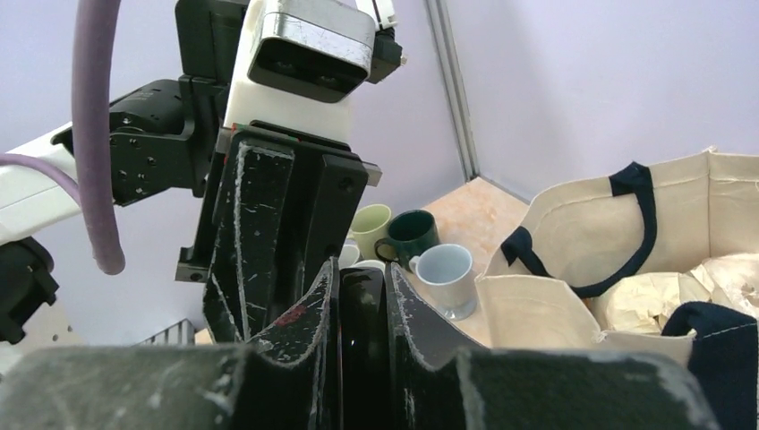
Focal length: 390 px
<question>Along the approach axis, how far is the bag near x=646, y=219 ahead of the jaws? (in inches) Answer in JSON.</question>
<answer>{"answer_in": 7.4}</answer>
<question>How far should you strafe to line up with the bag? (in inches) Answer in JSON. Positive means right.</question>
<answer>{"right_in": 11.7}</answer>
